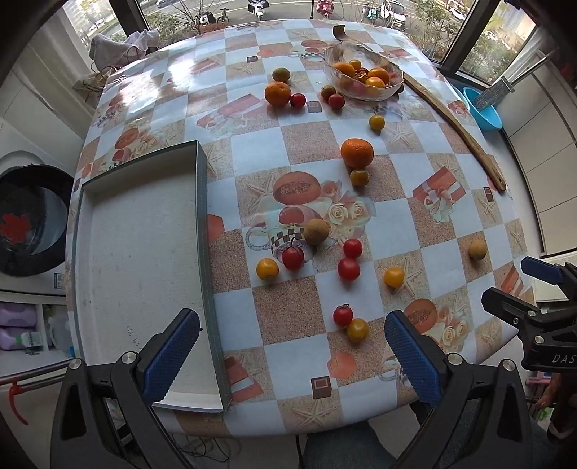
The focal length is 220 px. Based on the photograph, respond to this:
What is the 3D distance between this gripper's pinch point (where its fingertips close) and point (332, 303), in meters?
0.102

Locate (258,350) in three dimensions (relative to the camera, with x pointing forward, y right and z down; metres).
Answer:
(0.210, -0.034, 0.107)

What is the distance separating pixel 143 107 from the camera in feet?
0.901

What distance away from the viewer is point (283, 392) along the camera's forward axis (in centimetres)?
19.8

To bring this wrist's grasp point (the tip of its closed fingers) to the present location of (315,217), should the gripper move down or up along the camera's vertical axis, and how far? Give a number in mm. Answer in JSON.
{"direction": "up", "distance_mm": 66}

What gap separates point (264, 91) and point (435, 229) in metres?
0.285

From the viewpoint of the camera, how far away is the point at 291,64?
0.287 m

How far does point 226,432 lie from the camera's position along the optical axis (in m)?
0.184

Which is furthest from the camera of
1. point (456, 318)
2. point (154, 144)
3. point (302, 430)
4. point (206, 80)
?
point (206, 80)

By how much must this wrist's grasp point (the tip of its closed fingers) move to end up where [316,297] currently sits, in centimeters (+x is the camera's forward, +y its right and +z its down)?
(9.1, 2.7, 1.7)

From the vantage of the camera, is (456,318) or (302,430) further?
(456,318)

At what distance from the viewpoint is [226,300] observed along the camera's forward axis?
220 mm

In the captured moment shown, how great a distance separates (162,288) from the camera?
21.5cm

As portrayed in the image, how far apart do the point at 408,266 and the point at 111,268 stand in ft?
1.202

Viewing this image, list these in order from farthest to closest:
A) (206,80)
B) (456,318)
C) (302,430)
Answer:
(206,80), (456,318), (302,430)

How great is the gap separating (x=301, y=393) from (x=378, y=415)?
0.103 m

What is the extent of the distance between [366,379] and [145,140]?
435mm

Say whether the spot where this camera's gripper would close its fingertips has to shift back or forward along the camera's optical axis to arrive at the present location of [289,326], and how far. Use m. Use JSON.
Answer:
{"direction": "forward", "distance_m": 0.085}

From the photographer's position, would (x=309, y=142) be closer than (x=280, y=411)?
No

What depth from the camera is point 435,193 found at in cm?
24.3

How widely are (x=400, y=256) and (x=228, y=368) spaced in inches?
8.89

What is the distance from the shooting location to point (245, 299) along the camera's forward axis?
221 millimetres

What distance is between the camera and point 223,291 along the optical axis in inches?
8.74

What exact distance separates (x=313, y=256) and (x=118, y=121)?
425mm

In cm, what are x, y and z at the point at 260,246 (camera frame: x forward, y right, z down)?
(23.1, -3.2, 0.0)

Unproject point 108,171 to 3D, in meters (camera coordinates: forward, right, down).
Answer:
(0.214, -0.248, -0.102)

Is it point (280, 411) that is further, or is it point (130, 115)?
point (130, 115)
